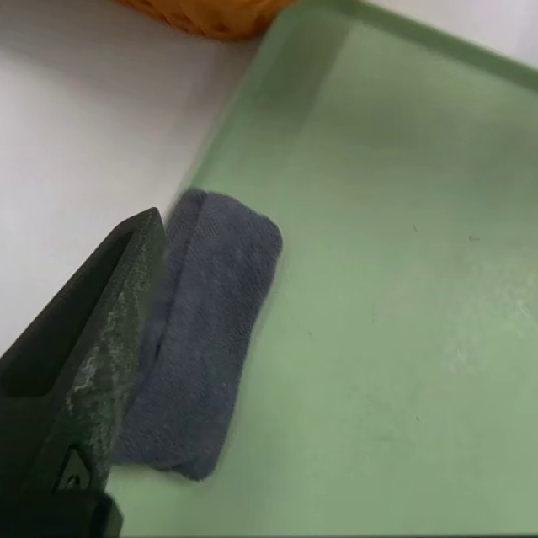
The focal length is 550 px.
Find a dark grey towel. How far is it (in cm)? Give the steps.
Position in the image: (224, 241)
Edge pixels: (169, 470), (233, 198)
Span in the image = sqrt((233 - 169)**2 + (470 - 198)**2) = 279 px
True span ~ 11.8 cm
Distance from the camera = focal length * true span / span in the image = 550 * 11.8 / 279 = 23.3 cm
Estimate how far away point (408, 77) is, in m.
0.321
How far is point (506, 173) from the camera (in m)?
0.306
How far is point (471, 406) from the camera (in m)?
0.268
